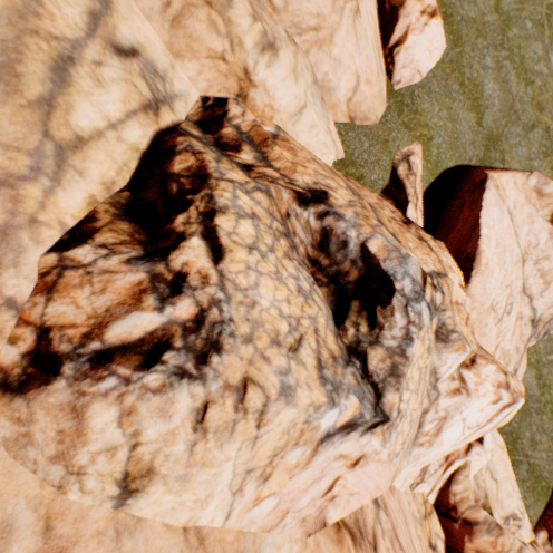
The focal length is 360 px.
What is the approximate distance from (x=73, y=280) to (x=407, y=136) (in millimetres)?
9367

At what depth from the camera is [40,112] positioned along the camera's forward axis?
11.6ft

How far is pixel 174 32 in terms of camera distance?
5275mm

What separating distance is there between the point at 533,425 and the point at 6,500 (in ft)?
51.4

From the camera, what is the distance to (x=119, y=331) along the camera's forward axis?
309cm

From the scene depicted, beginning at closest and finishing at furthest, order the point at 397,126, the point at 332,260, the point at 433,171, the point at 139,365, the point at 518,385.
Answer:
the point at 139,365, the point at 332,260, the point at 518,385, the point at 397,126, the point at 433,171

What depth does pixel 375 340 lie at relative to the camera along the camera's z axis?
4595mm

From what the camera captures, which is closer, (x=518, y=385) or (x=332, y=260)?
(x=332, y=260)

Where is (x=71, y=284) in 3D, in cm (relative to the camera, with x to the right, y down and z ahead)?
(-190, 8, 324)

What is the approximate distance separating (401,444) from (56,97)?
5666 millimetres

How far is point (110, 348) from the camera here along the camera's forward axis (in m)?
3.02

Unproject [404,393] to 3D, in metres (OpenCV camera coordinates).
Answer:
(1.56, 1.43, 4.42)

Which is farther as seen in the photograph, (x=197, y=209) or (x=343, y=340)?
(x=343, y=340)

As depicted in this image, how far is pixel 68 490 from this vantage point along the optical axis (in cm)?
287

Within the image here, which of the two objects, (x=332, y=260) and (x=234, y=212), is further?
(x=332, y=260)

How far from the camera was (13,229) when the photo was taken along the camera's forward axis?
3.19m

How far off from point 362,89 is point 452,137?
3.67m

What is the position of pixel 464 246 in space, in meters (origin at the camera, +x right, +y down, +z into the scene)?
(4.92, -0.78, 9.53)

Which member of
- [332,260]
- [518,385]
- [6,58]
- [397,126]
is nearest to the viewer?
[6,58]

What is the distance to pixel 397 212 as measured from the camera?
8.36 metres

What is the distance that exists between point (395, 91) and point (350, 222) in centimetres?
694

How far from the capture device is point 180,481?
10.2 feet

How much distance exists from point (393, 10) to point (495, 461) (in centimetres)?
1339
